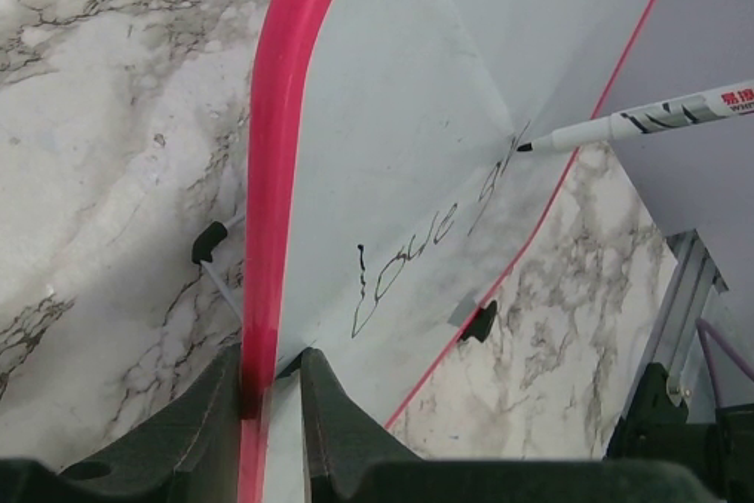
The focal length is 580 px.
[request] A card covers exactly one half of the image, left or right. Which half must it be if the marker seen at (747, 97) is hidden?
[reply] right
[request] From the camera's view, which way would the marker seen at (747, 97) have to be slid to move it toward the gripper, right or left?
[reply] left
